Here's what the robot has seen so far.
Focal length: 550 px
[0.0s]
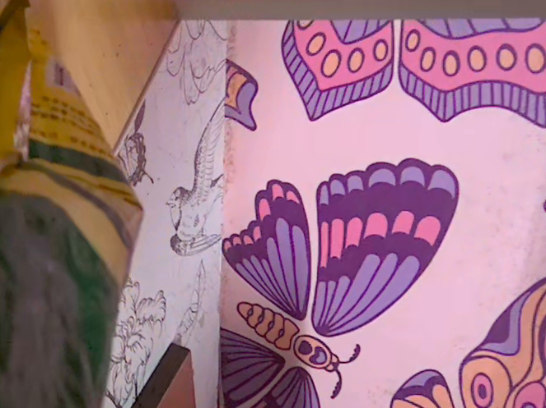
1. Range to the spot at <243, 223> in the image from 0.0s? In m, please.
0.511 meters
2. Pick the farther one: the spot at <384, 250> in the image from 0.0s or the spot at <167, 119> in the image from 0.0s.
the spot at <384, 250> in the image from 0.0s
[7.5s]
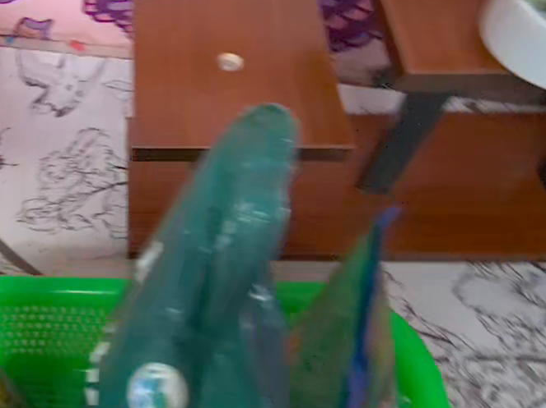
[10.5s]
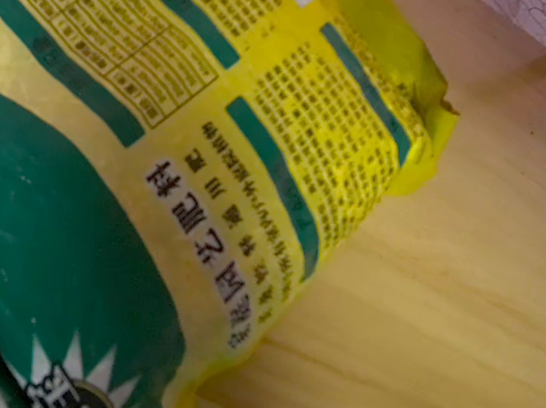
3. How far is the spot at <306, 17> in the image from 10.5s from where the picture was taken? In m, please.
0.155 meters
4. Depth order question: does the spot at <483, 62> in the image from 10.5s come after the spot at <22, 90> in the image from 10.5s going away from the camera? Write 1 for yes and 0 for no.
1
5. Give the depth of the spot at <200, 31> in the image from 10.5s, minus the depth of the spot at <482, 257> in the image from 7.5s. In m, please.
-0.456 meters
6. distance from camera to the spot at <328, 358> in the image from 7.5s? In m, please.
0.274 meters
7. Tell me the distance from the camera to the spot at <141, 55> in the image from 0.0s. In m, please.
0.230 meters
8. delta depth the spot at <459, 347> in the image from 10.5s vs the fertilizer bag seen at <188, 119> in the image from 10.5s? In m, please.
0.084 meters
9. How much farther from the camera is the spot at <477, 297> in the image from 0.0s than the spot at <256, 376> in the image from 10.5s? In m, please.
0.329 meters
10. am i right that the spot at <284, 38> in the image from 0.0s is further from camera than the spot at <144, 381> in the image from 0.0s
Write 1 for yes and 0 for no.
1
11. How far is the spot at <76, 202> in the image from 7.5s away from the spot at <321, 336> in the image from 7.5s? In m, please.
0.329 meters
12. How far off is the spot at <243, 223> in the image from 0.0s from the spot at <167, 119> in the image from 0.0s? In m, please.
0.182 meters
